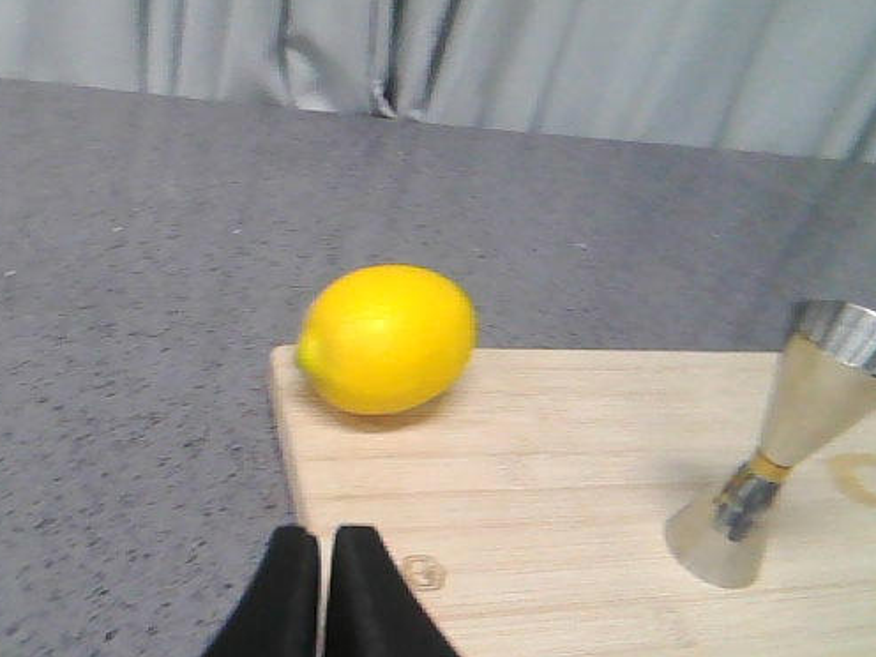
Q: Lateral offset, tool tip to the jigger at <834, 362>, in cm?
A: Best guess: 17.1 centimeters right.
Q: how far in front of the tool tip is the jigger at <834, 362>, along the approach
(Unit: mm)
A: 171 millimeters from the fingertips.
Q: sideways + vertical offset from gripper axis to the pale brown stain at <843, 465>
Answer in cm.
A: You'd move 26.3 centimeters right and 14.1 centimeters down.
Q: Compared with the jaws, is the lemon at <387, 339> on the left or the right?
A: Right, that's it.
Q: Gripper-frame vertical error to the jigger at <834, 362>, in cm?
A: Shift 3.7 centimeters down.
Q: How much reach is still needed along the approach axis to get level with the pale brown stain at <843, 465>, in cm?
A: 29.1 centimeters or so.
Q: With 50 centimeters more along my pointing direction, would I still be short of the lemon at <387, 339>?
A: no
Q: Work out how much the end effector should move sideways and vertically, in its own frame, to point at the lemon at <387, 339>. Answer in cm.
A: Go 2.9 centimeters right and 5.5 centimeters down.
